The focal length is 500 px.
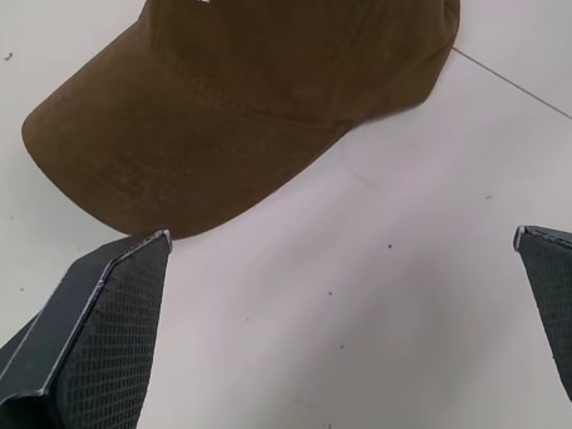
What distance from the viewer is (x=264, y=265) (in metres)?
0.225

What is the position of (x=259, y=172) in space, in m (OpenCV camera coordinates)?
(-0.013, -0.020, 0.238)

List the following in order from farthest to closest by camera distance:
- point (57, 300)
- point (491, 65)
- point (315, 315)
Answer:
point (491, 65)
point (315, 315)
point (57, 300)

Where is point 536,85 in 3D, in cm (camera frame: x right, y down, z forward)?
(14.9, -7.7, 29.9)

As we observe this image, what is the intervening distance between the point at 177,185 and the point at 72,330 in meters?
0.168

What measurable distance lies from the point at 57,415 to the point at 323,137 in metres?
0.211

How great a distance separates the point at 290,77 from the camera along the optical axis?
22.4 centimetres

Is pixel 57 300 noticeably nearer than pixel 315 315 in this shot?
Yes

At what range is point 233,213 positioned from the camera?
237 mm

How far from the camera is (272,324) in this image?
21.0cm

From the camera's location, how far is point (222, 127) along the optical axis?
23.1 centimetres

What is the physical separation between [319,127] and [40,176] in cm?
14.6

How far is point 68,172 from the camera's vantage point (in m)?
0.232

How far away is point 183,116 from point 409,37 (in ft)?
0.375

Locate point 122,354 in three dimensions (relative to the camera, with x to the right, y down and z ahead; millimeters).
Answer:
(-25, 21, 74)

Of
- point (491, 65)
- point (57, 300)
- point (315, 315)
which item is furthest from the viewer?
point (491, 65)

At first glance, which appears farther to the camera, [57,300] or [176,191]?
[176,191]

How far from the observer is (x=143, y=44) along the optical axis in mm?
250

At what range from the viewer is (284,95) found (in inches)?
9.01

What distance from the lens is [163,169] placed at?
22.8cm

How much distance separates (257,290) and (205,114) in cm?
8.5

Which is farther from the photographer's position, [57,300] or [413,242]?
[413,242]

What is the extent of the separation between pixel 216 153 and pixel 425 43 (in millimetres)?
119
